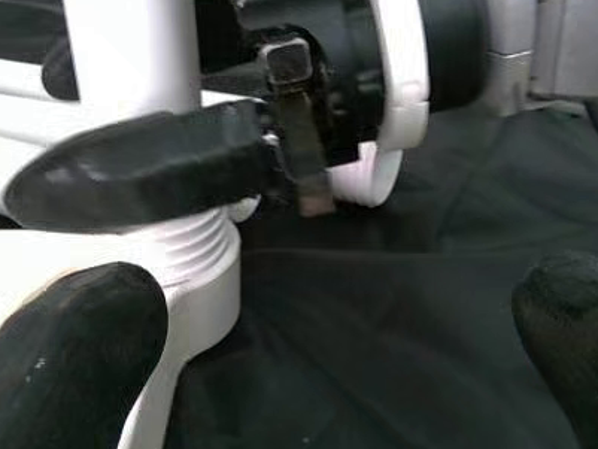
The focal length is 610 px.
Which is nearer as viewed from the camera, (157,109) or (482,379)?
(157,109)

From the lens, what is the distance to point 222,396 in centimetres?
21.0

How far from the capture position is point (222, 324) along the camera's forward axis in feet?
0.734

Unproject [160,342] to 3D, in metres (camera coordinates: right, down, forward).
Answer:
(-0.022, 0.019, 0.096)

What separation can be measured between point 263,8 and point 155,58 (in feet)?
0.100

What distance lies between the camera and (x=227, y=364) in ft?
0.732

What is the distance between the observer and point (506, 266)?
0.274 metres

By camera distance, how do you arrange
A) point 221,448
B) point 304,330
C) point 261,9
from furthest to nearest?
point 304,330 → point 221,448 → point 261,9

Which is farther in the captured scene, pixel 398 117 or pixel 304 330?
pixel 304 330

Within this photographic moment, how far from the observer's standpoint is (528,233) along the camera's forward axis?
296mm

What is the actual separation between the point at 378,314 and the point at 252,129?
4.69 inches

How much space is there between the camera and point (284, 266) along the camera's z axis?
272 millimetres

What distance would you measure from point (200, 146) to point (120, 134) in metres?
0.020

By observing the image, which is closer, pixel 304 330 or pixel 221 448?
pixel 221 448

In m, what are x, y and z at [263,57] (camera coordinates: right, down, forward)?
(-0.009, -0.041, 0.152)

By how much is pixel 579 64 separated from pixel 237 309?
141mm

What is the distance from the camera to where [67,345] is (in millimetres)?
70

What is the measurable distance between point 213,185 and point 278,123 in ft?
0.074

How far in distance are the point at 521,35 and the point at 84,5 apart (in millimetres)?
116

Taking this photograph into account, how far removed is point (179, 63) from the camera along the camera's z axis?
0.528 feet

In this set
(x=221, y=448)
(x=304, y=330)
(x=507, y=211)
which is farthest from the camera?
(x=507, y=211)

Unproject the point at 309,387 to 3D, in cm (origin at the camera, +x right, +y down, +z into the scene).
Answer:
(0.4, 5.8, 21.4)

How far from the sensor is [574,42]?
169 mm
